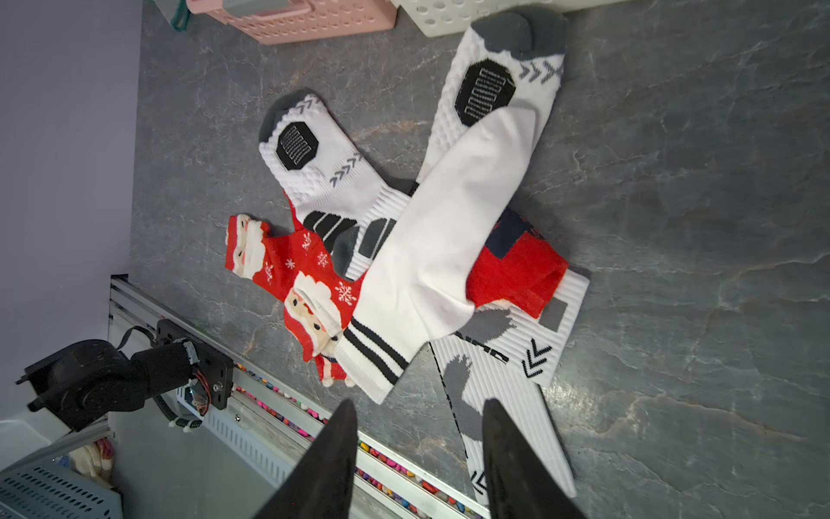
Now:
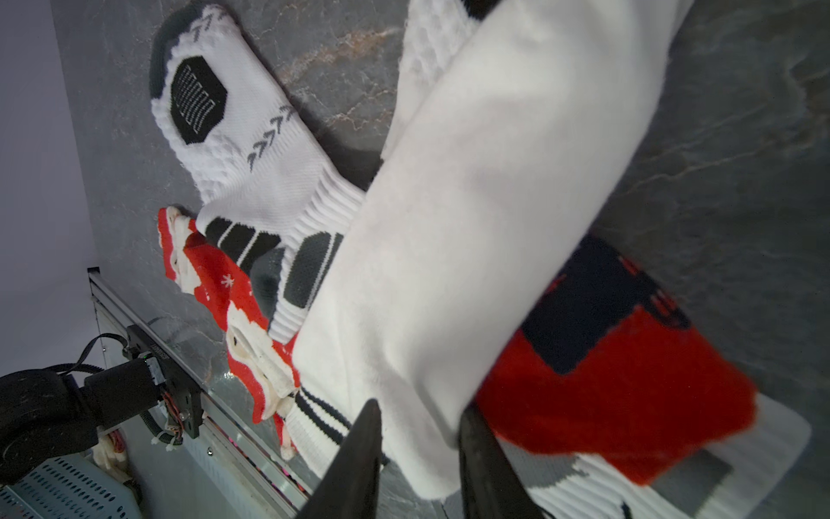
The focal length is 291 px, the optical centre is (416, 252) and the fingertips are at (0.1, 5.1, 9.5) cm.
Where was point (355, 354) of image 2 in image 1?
[405, 273]
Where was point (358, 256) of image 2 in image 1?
[410, 224]
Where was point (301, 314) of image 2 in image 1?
[368, 261]
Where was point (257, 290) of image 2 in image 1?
[337, 252]
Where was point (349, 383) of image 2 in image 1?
[398, 293]
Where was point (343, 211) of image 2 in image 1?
[396, 206]
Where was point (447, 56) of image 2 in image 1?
[452, 138]
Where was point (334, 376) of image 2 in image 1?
[387, 293]
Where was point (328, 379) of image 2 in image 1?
[383, 296]
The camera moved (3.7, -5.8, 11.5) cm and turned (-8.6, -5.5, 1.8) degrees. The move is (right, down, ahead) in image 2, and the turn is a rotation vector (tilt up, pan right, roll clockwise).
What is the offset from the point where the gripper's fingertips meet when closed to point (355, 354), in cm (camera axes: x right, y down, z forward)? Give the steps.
In image 1: (405, 273)
Lens distortion: small
Corrected for the turn = (405, 273) rotated by (8.6, 5.5, -1.8) degrees = (433, 229)
Disparity in y = 229 − 354 = -125 px
Pixels from centre = 229 − 252 = -23 px
Depth = (focal length × move down − pixels from centre × move ahead) ÷ disparity = (291 × (-5.8) − (-23) × 11.5) ÷ (-125) = (-1687.8 − (-264.5)) ÷ (-125) = -1423.3 ÷ (-125) = 11.4 cm
Right of the camera ≈ -2.4 cm
Down from the camera ≈ 3.7 cm
Offset = (right, down, depth) − fingertips = (-2.4, 3.7, 11.4) − (0.1, 5.1, 9.5) = (-2.5, -1.4, 1.9) cm
Between the fingers? no
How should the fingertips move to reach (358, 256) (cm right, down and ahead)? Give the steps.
In image 1: (410, 224)
Lens distortion: small
Corrected for the turn = (410, 224) rotated by (8.6, 5.5, -1.8) degrees = (437, 179)
Disparity in x = 437 − 358 = 79 px
Pixels from centre = 437 − 416 = 21 px
Depth = (focal length × move right − pixels from centre × move ahead) ÷ disparity = (291 × 3.7 − 21 × 11.5) ÷ 79 = (1076.7 − 241.5) ÷ 79 = 835.2 ÷ 79 = 10.6 cm
Right of the camera = (x − centre x) × depth ÷ focal length = (358 − 416) × 10.6 ÷ 291 = -2.1 cm
Down from the camera = (y − centre y) × depth ÷ focal length = (256 − 252) × 10.6 ÷ 291 = 0.1 cm
Offset = (right, down, depth) − fingertips = (-2.1, 0.1, 10.6) − (0.1, 5.1, 9.5) = (-2.2, -5.0, 1.1) cm
Between the fingers? no
